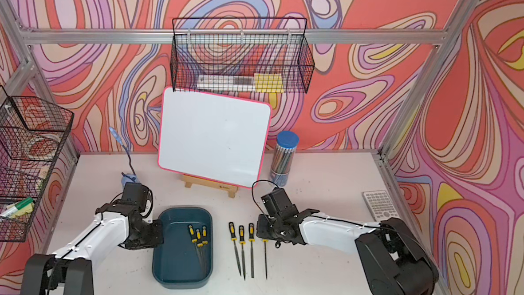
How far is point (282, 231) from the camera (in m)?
0.76
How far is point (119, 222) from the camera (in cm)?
62.6
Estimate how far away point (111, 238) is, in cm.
59.7
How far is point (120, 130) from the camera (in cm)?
118.5
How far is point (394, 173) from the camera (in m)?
1.21
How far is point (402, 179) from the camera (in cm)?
117.1
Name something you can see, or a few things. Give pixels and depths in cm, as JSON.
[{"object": "file tool two", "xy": [242, 232], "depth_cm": 99.9}, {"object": "file tool three", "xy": [250, 226], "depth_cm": 101.2}, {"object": "file tool one", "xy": [234, 238], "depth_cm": 99.0}, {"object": "file tool five", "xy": [203, 229], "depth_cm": 100.1}, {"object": "teal plastic storage box", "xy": [178, 263], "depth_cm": 92.2}, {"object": "file tool six", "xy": [194, 240], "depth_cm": 98.4}]
